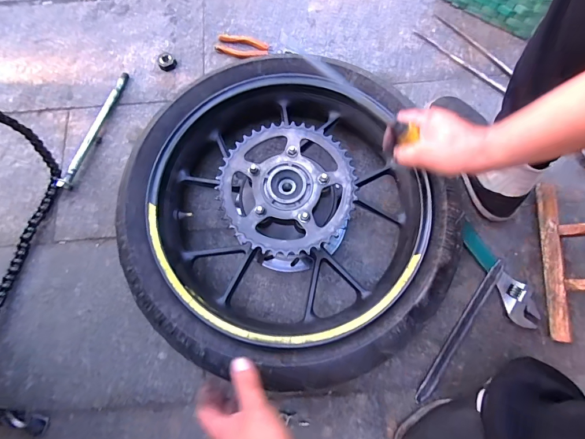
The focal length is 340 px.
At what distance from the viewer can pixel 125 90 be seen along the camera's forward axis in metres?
0.755

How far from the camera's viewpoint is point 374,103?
1.945ft

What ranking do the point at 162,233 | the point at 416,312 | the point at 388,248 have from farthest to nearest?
the point at 388,248
the point at 162,233
the point at 416,312

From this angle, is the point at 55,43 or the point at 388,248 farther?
the point at 55,43

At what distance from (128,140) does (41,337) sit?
0.413 meters

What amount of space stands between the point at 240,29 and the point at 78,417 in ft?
2.801

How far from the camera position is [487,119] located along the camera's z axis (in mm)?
705

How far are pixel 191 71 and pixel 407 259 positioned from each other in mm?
617

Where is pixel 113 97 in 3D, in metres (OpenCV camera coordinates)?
(-0.397, -0.269, 0.742)

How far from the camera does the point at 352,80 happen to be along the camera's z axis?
0.591m

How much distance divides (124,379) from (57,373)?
0.121 m

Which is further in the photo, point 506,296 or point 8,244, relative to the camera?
point 8,244

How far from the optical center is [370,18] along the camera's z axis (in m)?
0.795

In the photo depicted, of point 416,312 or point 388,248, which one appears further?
point 388,248

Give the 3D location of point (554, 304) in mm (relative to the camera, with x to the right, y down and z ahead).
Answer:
(462, 151, 594)

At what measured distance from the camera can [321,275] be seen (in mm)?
631

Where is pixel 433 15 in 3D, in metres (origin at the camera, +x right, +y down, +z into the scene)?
(0.334, -0.483, 0.795)

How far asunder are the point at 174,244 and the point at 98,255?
206 millimetres

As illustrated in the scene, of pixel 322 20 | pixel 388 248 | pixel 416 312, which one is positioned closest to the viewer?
pixel 416 312

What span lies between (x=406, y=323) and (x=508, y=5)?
2.346ft

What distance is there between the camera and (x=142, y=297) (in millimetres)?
501

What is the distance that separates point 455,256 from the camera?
0.522 meters

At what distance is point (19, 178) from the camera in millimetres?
707
